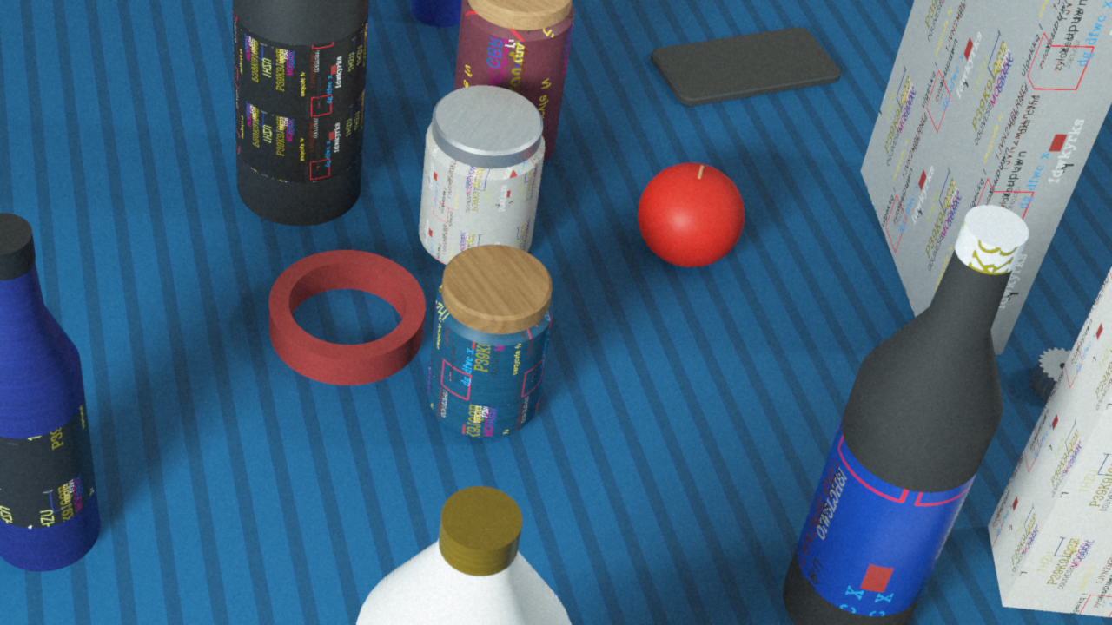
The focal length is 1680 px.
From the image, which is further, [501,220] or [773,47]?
[773,47]

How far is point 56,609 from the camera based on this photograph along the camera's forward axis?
93.0 centimetres

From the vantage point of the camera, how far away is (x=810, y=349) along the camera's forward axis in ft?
3.757

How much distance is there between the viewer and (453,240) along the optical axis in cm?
113.6

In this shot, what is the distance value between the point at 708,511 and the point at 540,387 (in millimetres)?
130

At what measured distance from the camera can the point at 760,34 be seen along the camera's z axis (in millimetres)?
1391

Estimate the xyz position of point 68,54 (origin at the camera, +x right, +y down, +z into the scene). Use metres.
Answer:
(-0.372, -0.197, 1.280)

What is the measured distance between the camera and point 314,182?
1.148 meters

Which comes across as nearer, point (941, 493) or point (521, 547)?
point (941, 493)

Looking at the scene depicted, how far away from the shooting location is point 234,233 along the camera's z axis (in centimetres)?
116.0

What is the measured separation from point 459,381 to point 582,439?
0.096 metres

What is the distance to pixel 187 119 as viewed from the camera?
48.88 inches

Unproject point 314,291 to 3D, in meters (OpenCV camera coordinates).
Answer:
(-0.162, -0.014, 1.125)

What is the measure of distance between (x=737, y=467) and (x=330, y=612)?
27.6 centimetres

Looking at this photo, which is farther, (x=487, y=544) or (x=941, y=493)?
(x=941, y=493)

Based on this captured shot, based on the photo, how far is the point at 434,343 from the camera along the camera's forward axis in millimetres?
1024

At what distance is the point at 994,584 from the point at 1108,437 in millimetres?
159

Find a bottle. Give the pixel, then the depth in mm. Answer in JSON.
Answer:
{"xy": [909, 444], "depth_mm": 843}
